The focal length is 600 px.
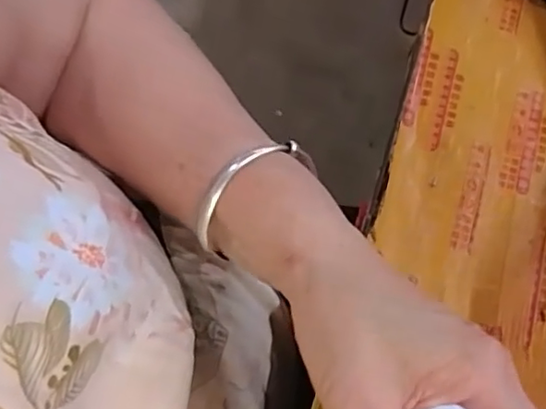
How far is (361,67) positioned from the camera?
3.950ft

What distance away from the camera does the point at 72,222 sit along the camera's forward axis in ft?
0.74

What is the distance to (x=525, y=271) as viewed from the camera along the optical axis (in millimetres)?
346

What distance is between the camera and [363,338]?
21.2 cm

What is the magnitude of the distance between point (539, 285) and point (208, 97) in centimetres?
21.8

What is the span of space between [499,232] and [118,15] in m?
0.24

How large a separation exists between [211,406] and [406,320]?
0.470 feet

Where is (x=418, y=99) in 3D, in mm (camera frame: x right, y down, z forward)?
(100, -69, 400)

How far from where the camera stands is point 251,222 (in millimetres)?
253

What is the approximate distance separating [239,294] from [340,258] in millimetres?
139

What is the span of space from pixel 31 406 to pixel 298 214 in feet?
0.38

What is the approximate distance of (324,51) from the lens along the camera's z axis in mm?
1261

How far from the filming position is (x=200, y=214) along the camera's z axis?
0.952 ft

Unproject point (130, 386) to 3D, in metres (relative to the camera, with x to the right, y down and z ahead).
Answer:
(-0.057, 0.077, 0.258)

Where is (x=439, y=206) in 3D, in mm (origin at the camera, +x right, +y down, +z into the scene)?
(105, 2, 363)

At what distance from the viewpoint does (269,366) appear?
36.7 centimetres

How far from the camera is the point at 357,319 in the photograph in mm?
215
